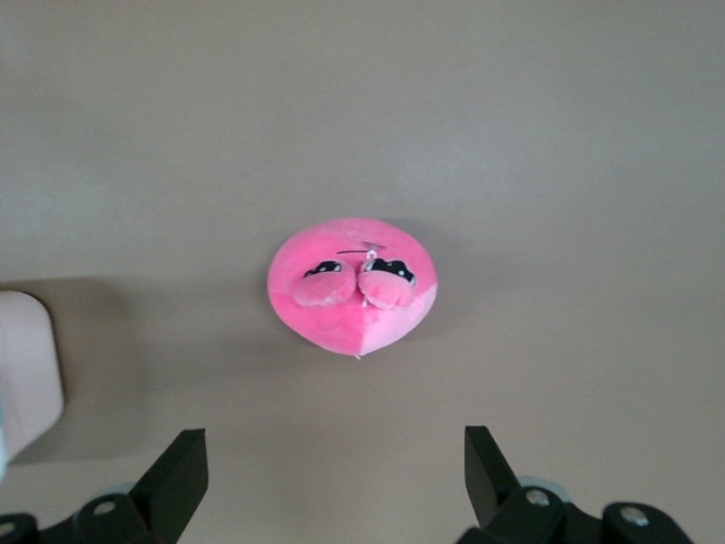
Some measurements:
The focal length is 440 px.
Q: please estimate depth for the box at 25,363
Give it in inches.
A: The depth is 20.5 inches.
Q: please estimate depth for pixel 188,52
Give it in inches.
A: The depth is 21.5 inches.
Q: please estimate depth for the toy at 354,287
Give it in inches.
A: The depth is 15.7 inches.
Q: please estimate depth for pixel 565,92
Give it in inches.
A: The depth is 21.4 inches.
Q: please estimate depth for pixel 623,98
Give it in inches.
A: The depth is 21.4 inches.
Q: please estimate depth for pixel 570,237
Give it in inches.
A: The depth is 22.3 inches.
Q: Give me the range from the camera to pixel 76,307. Give it in inches.
A: Its depth is about 23.2 inches.
Q: How far away does pixel 597,468 sit from the point where this was shot (inches)?
A: 23.9 inches or so.
